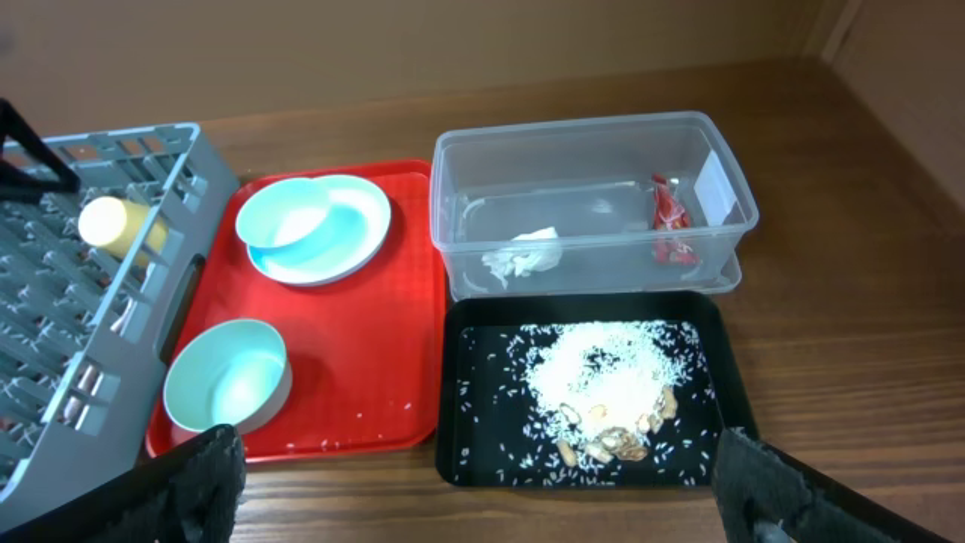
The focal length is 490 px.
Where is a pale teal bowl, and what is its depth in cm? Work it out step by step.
Position in the image: (229, 376)
Opposite edges: (166, 377), (291, 377)
Size in pixels = 291 - 166 = 125 px
Actual size ≈ 11.8 cm
Depth = focal length * actual size / size in pixels = 490 * 11.8 / 125 = 46.3 cm
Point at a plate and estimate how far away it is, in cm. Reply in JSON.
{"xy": [359, 211], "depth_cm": 62.6}
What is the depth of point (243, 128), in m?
0.805
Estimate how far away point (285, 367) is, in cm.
46.9
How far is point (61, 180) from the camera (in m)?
0.362
